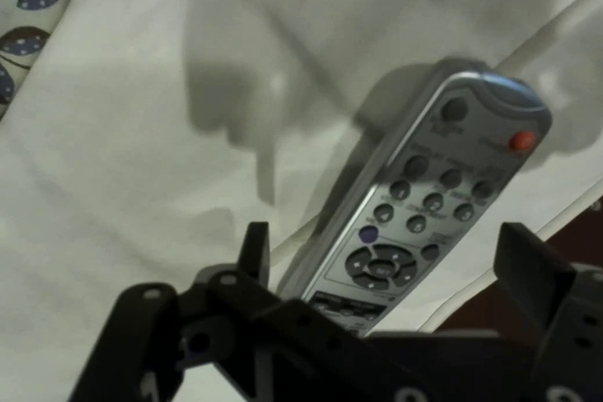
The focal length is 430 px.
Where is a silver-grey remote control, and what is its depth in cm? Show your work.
Position in the image: (410, 213)
Opposite edges: (367, 162), (463, 235)
Size in the image = sqrt((463 - 367)**2 + (235 - 162)**2) = 121 px
Real size ~ 4.6 cm
Distance from the camera = focal length * real size / size in the image = 430 * 4.6 / 121 = 16.3 cm
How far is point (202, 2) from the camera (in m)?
0.166
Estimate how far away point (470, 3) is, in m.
0.144
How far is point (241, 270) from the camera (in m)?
0.124
